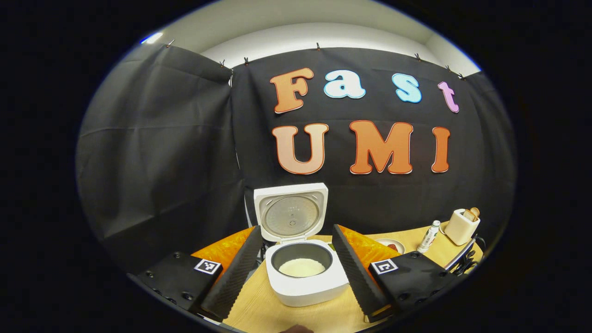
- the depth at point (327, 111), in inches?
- 27.8 in
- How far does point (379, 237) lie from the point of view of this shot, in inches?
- 24.4 in
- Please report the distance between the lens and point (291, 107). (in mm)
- 789 mm
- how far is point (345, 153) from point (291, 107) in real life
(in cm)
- 43.0 cm
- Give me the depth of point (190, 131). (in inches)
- 23.0 in
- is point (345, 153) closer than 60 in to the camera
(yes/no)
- Yes
